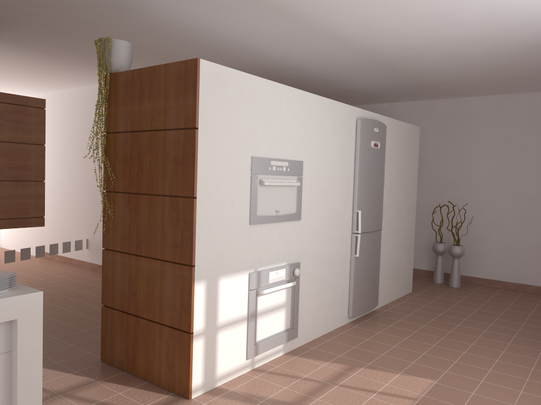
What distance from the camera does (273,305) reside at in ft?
11.1

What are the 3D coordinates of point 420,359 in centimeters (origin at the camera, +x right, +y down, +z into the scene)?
(113, 118, 353)

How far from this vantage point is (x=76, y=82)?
613 centimetres

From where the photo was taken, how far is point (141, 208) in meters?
2.99

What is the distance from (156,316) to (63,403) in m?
0.69

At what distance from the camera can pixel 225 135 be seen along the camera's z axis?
289cm

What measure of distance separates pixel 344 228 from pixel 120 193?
201cm

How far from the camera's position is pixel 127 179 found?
121 inches

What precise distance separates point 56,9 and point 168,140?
4.90 feet

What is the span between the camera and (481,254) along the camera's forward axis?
6.20 metres

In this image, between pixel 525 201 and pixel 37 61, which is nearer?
pixel 37 61

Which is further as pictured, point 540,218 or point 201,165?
point 540,218

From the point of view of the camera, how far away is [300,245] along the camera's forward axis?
3.65 metres

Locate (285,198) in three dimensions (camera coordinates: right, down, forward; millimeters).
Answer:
(106, -29, 3424)

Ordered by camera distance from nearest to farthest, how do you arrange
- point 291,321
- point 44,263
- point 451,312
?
point 291,321 → point 451,312 → point 44,263

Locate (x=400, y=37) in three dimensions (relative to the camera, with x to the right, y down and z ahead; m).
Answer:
(1.05, -1.33, 3.78)

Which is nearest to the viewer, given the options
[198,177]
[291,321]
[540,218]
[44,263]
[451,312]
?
[198,177]

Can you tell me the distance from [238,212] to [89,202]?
159 inches

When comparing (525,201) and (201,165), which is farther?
(525,201)

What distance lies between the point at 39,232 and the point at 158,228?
5.17 m

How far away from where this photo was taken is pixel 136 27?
12.3ft

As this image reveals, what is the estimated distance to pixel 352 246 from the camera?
170 inches

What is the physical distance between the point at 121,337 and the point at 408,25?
3035mm
